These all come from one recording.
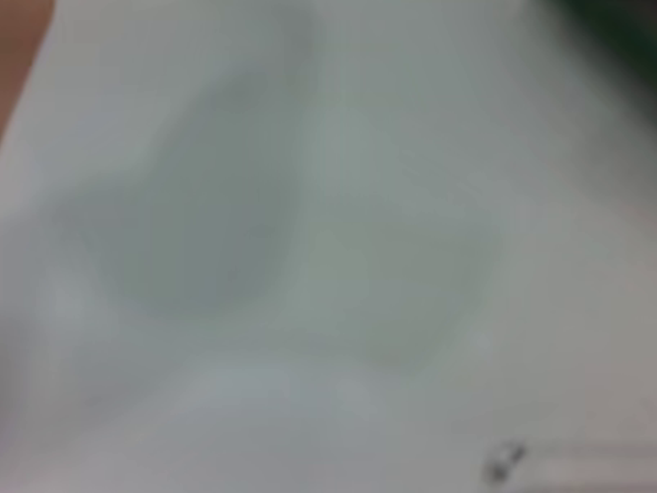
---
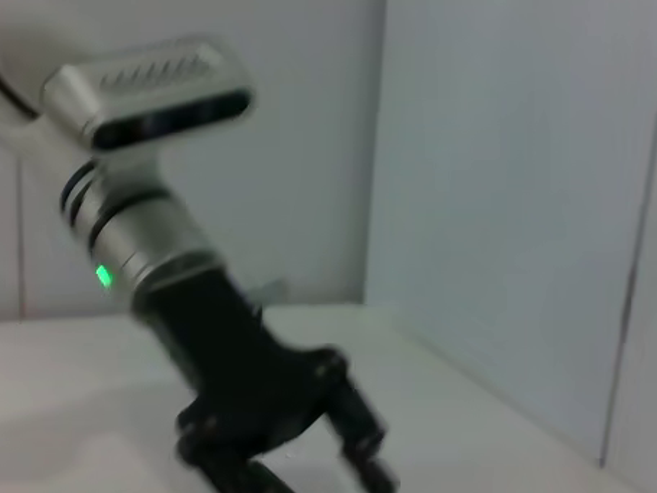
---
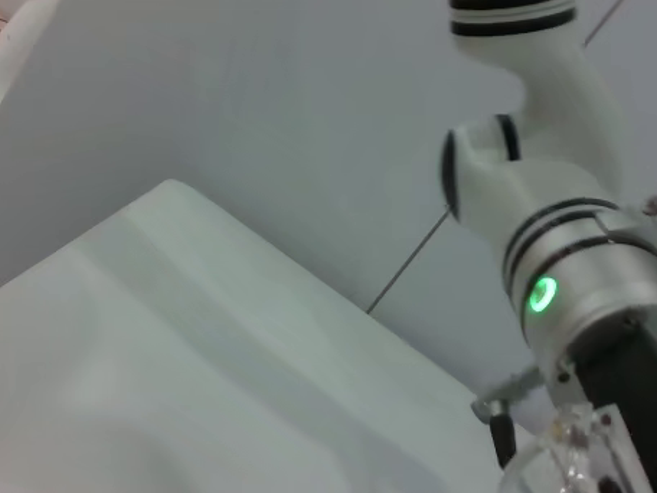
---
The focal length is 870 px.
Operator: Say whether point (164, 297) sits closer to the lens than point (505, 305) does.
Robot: yes
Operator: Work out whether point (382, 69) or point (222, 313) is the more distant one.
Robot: point (382, 69)
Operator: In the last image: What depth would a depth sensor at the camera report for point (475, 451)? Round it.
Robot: 65 centimeters
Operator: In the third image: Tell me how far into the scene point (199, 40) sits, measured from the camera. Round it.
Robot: 71 centimeters
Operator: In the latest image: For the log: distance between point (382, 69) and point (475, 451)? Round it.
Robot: 31 centimeters
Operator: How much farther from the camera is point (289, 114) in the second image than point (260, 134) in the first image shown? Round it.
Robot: 52 centimeters
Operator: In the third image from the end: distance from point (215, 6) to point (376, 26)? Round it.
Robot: 7 centimeters
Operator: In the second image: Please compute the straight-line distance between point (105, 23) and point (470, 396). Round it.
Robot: 45 centimeters
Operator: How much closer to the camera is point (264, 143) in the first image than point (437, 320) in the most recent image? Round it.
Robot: 41 centimeters
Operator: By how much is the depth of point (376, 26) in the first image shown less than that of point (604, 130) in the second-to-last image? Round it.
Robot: 23 centimeters
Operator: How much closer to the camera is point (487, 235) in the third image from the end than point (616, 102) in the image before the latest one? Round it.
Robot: 28 centimeters
